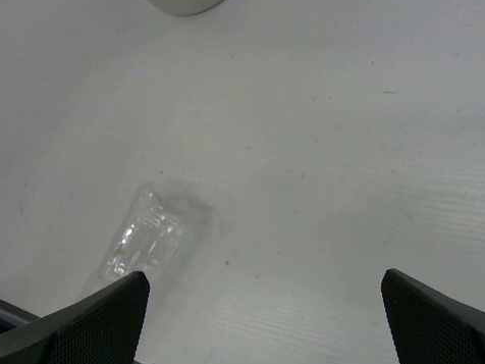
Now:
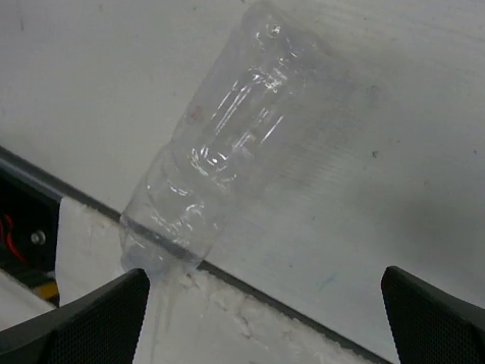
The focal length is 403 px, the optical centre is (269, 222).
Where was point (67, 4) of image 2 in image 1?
[52, 195]
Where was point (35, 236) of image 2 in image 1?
hidden
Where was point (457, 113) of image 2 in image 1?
[266, 233]
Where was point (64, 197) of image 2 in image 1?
hidden
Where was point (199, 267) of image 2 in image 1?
hidden
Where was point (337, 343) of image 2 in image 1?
out of view
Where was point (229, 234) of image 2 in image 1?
[145, 333]
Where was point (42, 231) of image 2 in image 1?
hidden
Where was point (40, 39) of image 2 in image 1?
[31, 217]
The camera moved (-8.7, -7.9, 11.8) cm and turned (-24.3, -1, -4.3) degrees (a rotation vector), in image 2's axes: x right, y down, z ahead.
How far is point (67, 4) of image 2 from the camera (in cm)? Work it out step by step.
In image 1: (52, 195)
Lens distortion: small
With the camera's turn undone = (52, 195) rotated by (24.3, 1, 4.3) degrees = (41, -12)
Shift in x = 41 - 67 = -26 px
Pixels from centre = 41 - 269 = -228 px
Depth = (focal length * move right - pixels from centre * move ahead) / shift = (403 * (-8.7) - (-228) * 11.8) / (-26) = (-3506.1 - (-2690.4)) / (-26) = -815.7 / (-26) = 31.4 cm
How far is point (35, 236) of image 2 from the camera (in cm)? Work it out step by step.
In image 1: hidden, so can't triangulate
Estimated depth: about 37.2 cm
